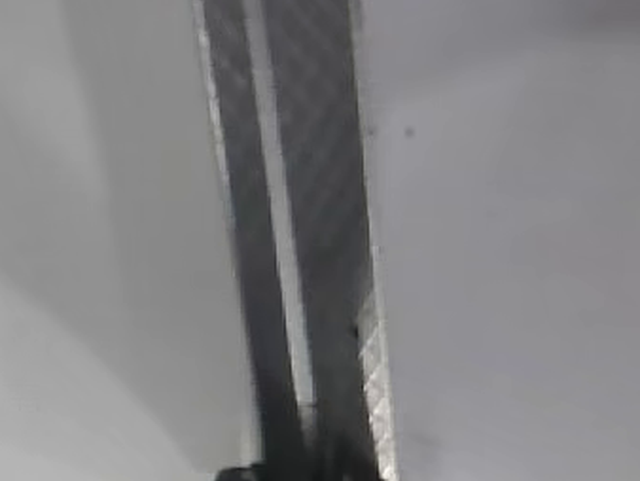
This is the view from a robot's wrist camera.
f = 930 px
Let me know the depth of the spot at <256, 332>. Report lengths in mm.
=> 130 mm
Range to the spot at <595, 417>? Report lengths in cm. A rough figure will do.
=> 14 cm
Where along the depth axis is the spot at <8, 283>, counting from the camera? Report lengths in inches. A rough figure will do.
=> 5 in
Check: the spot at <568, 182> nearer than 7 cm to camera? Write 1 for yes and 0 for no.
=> 0
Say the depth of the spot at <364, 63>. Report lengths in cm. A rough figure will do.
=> 12 cm
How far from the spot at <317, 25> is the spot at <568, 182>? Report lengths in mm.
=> 40 mm
